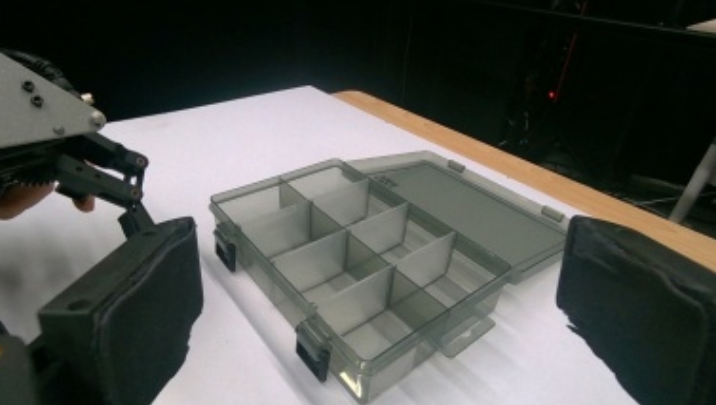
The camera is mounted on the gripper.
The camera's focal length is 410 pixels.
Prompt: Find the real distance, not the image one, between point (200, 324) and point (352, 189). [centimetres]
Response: 16 centimetres

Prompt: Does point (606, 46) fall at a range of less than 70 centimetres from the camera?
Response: no

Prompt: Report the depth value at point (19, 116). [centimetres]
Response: 18 centimetres

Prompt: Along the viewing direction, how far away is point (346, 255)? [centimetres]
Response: 31 centimetres

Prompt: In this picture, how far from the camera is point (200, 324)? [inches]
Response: 10 inches

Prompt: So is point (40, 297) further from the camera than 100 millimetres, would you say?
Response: yes

